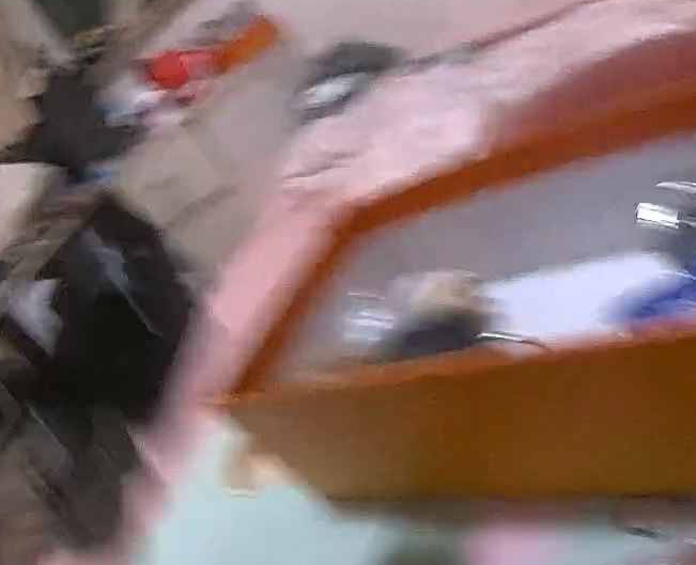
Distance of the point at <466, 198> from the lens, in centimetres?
~30.4 centimetres
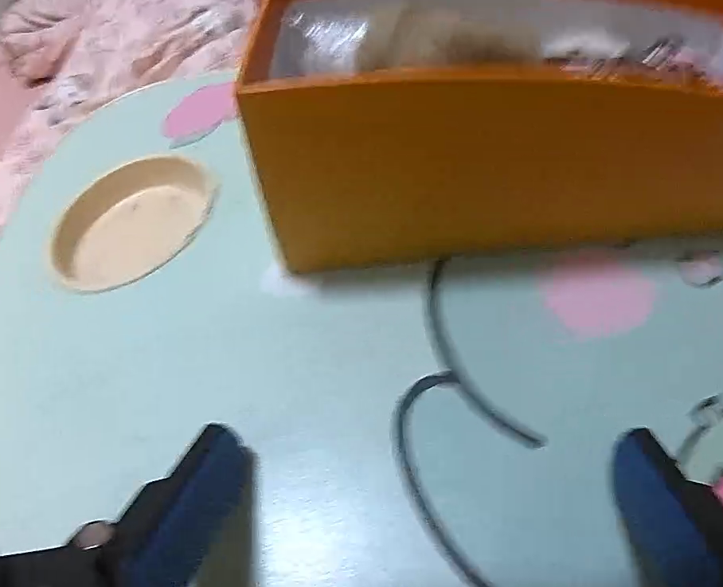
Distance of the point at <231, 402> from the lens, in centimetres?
~13.4 centimetres
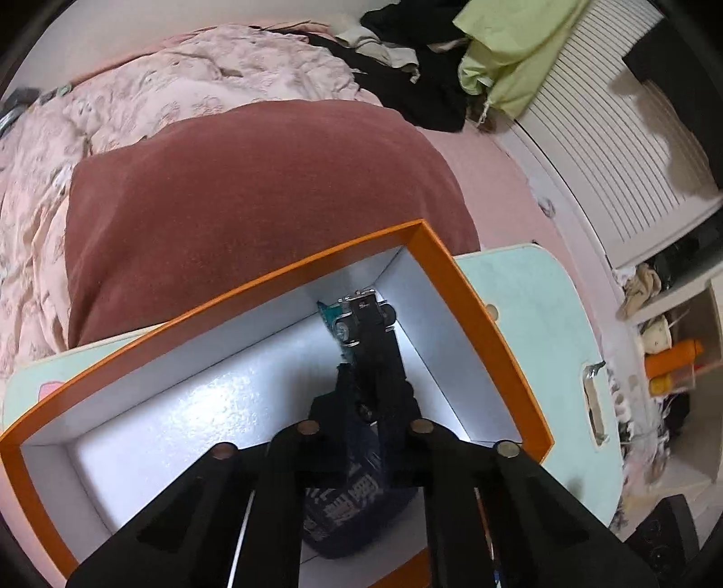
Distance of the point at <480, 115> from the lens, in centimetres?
~72.8 centimetres
